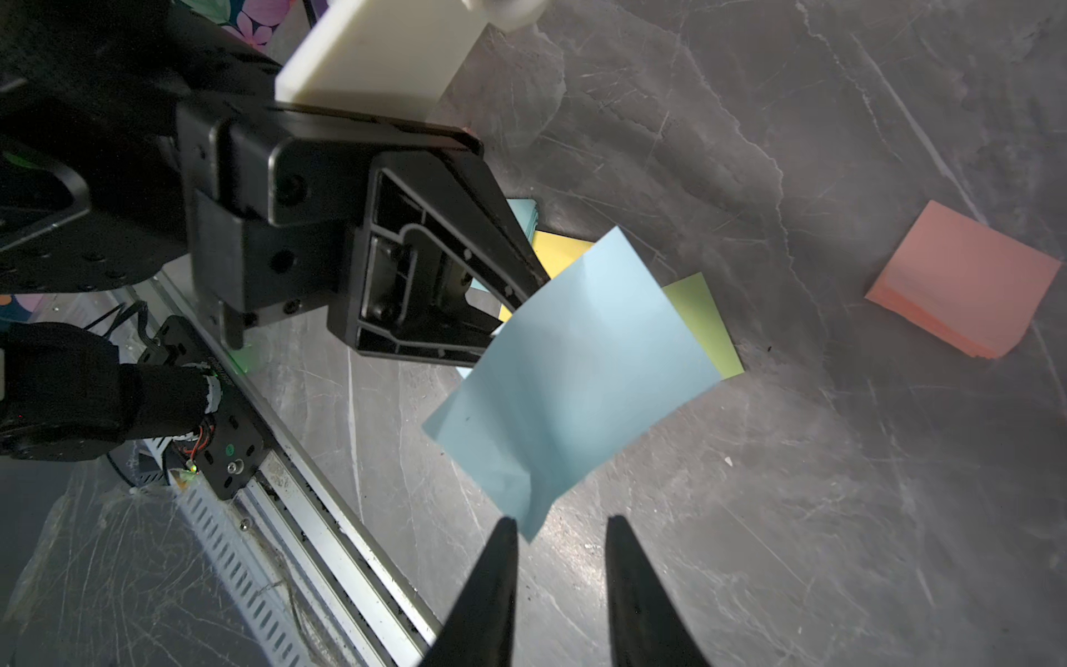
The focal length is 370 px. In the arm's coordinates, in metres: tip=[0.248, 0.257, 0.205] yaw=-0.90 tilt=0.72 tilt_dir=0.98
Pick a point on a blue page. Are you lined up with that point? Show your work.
Blue page: at (577, 370)
Spot straight below the gripper: (619, 456)
Error right in the picture: about 0.005 m (as if seen from straight overhead; perspective puts the point's pixel left of the landing spot)
Error up in the picture: about 0.041 m
Picture right, in the arm's axes = (cos(yaw), sin(yaw)) = (cos(-0.90), sin(-0.90)) = (0.622, -0.783)
Picture up, in the arm's axes = (-sin(yaw), cos(yaw)) = (0.783, 0.622)
Move = error right * picture right + error up * picture up = 0.005 * (0.622, -0.783) + 0.041 * (0.783, 0.622) = (0.035, 0.022) m
Target = tip + move = (0.248, 0.257) + (0.035, 0.022) = (0.283, 0.279) m
Length of the move = sqrt(0.035^2 + 0.022^2) = 0.041 m
Lined up (within 0.02 m)? 0.041 >= 0.02, so no
